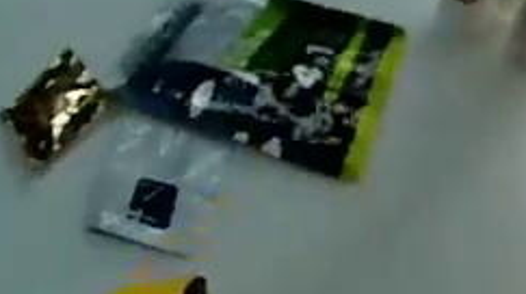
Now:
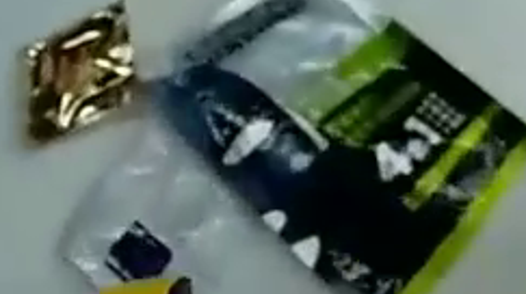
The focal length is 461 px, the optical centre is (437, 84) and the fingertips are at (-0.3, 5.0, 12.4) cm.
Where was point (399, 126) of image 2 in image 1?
[303, 53]
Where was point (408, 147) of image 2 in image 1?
[315, 63]
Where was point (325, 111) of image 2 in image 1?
[248, 59]
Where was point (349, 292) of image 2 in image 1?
[314, 162]
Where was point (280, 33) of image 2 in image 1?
[194, 28]
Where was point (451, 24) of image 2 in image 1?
out of view
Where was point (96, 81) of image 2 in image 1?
[72, 105]
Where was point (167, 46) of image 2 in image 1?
[115, 65]
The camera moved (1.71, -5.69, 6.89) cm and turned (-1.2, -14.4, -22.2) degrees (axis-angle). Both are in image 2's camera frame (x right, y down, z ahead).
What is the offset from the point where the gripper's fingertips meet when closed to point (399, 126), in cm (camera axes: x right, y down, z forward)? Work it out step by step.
Same point in image 1: (303, 53)
Lens distortion: small
With the camera's turn undone = (303, 53) rotated by (1.2, 14.4, 22.2) degrees = (442, 20)
Parallax in y = 20 − 126 = -106 px
Pixels from centre = 20 − 84 = -64 px
Depth = (focal length × move down − pixels from centre × move ahead) / parallax = (461 × (-5.69) − (-64) × 6.89) / (-106) = (-2623.09 − (-440.96)) / (-106) = -2182.13 / (-106) = 20.6 cm
Right of the camera = (x − centre x) × depth / focal length = (399 − 437) × 20.6 / 461 = -1.7 cm
Down from the camera = (y − centre y) × depth / focal length = (126 − 84) × 20.6 / 461 = 1.9 cm
From the fingertips = (right, down, depth) − fingertips = (-1.7, 1.9, 20.6) − (-0.3, 5.0, 12.4) = (-1.4, -3.1, 8.2) cm
Between the fingers? no
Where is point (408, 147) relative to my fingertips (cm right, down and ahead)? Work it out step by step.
Same point in image 1: (315, 63)
Lens distortion: small
With the camera's turn undone = (315, 63) rotated by (1.2, 14.4, 22.2) degrees = (449, 33)
Parallax in y = 33 − 147 = -114 px
Pixels from centre = 33 − 84 = -51 px
Depth = (focal length × move down − pixels from centre × move ahead) / parallax = (461 × (-5.69) − (-51) × 6.89) / (-114) = (-2623.09 − (-351.39)) / (-114) = -2271.7 / (-114) = 19.9 cm
Right of the camera = (x − centre x) × depth / focal length = (408 − 437) × 19.9 / 461 = -1.3 cm
Down from the camera = (y − centre y) × depth / focal length = (147 − 84) × 19.9 / 461 = 2.7 cm
From the fingertips = (right, down, depth) − fingertips = (-1.3, 2.7, 19.9) − (-0.3, 5.0, 12.4) = (-1.0, -2.3, 7.5) cm
Between the fingers? no
